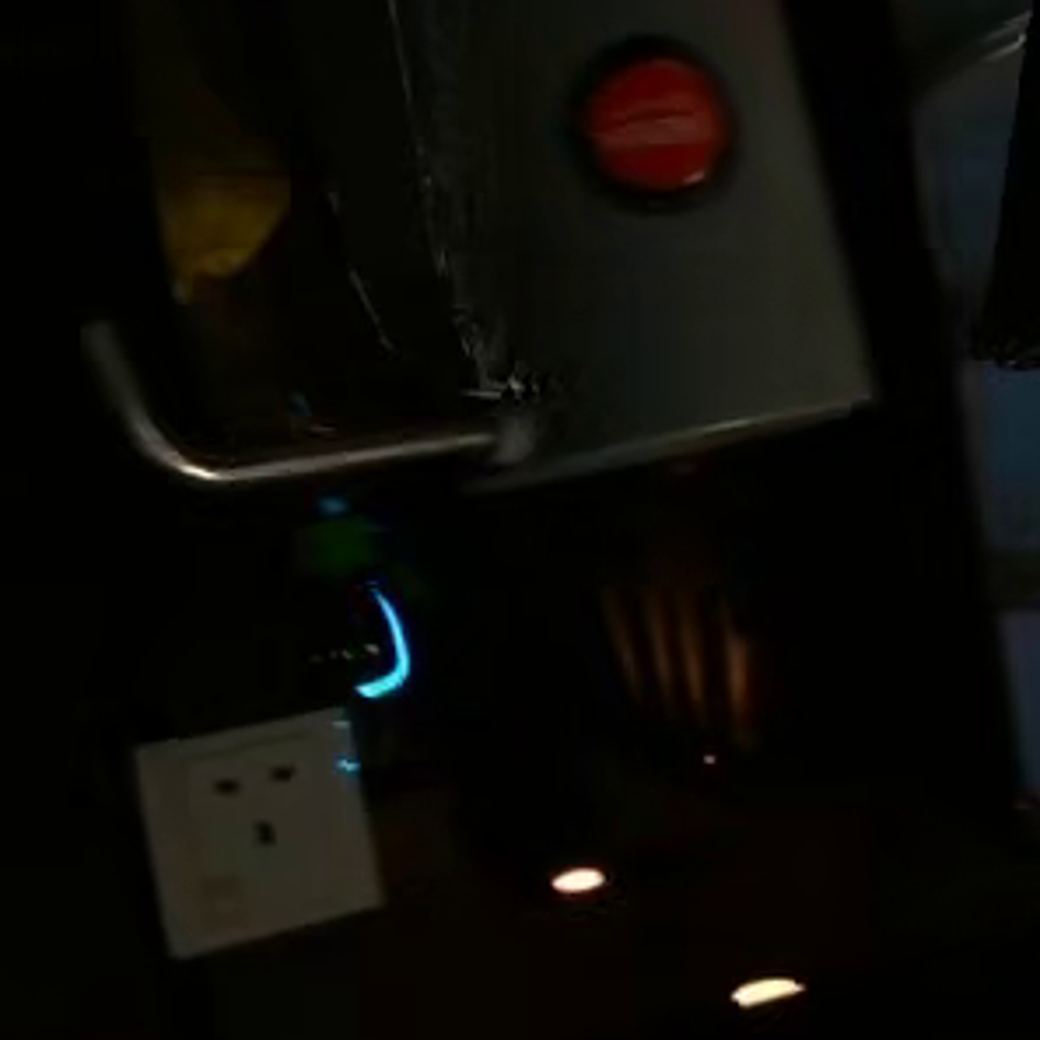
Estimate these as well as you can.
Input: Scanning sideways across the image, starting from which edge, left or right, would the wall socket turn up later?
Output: right
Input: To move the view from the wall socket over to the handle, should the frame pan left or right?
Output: right
